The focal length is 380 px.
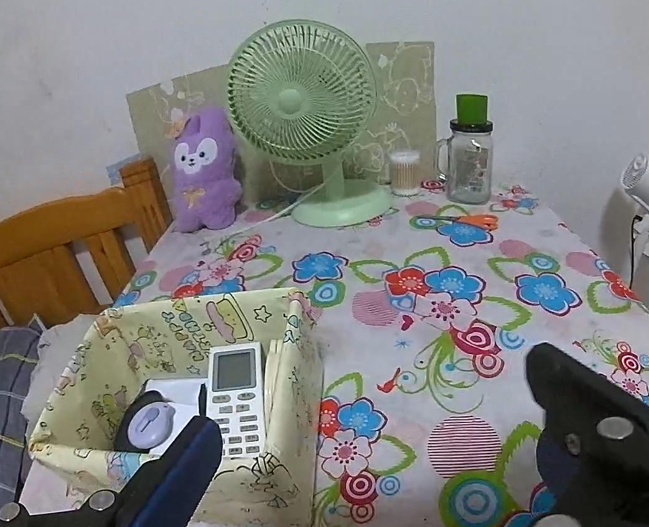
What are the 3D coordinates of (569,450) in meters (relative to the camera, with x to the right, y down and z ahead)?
(0.049, 0.037, 0.059)

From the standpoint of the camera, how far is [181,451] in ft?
0.285

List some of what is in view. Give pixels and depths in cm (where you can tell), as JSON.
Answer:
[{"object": "box", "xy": [261, 489], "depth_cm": 17.7}, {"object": "green-lidded clear jar", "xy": [471, 150]}, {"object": "white remote", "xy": [236, 396], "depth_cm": 26.3}, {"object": "purple plush", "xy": [202, 169], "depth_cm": 63.5}, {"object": "mint-green fan", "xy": [305, 107], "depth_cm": 47.3}, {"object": "lilac round gadget", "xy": [149, 424], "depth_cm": 25.9}]

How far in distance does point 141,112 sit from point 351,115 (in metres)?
0.457

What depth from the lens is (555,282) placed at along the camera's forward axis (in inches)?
15.70

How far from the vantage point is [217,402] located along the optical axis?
0.258m

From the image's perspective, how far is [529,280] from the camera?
0.410 metres

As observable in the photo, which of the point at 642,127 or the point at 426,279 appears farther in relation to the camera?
the point at 642,127

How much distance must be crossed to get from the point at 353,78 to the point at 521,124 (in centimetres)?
42.0

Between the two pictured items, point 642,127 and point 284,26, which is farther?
point 642,127

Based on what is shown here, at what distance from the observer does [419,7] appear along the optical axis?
57.0cm

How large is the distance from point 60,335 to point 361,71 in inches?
27.11

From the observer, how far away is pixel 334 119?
0.482 metres

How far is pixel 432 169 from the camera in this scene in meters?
0.731

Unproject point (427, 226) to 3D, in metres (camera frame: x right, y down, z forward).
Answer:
(0.153, -0.057, 0.560)

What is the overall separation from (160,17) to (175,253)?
1.510 feet

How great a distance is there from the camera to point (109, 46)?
59.0cm
